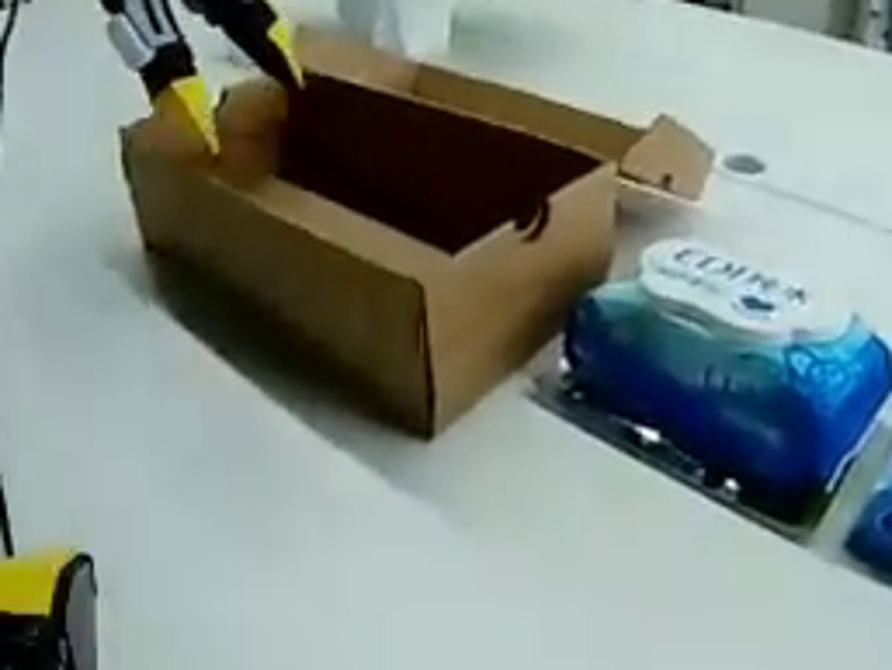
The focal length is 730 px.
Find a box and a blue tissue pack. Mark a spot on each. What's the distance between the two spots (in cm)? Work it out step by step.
Box: at (400, 210), depth ≈ 50.3 cm
Blue tissue pack: at (709, 348), depth ≈ 31.2 cm
Gap in the image plane ≈ 17.9 cm
Depth gap = 50.3 − 31.2 = 19.1 cm
Straight-line distance = √(gap in the image plane² + depth gap²) = √(17.9² + 19.1²) = 26.2 cm
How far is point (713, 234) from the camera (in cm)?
51.4
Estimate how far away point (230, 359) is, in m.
0.38
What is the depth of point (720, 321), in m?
0.31
